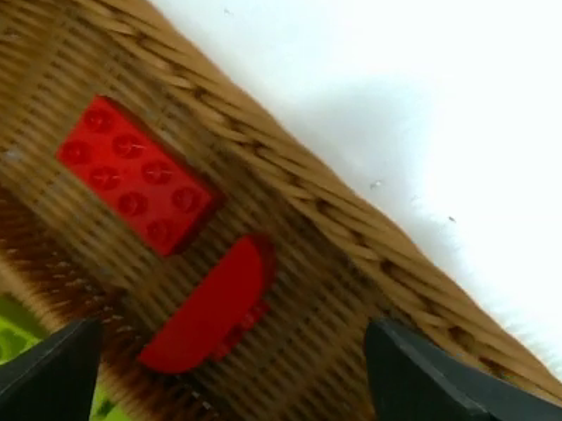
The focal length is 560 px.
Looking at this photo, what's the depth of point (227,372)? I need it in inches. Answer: Approximately 9.0 inches
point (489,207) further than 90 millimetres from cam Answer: Yep
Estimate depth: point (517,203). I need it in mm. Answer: Approximately 215 millimetres
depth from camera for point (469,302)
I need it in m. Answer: Approximately 0.165 metres
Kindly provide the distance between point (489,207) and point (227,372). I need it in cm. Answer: Approximately 12.3 centimetres
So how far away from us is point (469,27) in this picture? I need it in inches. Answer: Approximately 8.6 inches
